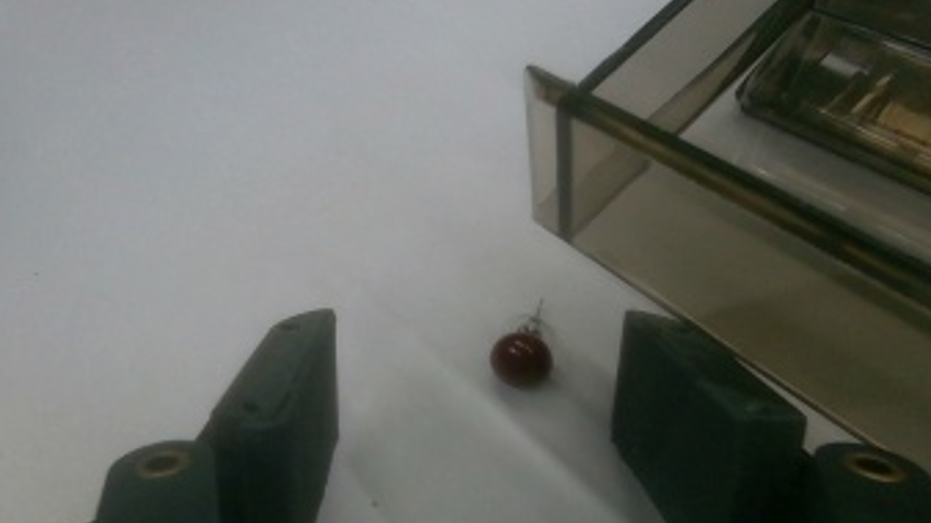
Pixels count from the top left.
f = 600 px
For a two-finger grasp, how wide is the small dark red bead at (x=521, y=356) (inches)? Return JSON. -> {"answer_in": 0.4}
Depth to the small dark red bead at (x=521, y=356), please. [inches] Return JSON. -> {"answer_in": 4.3}
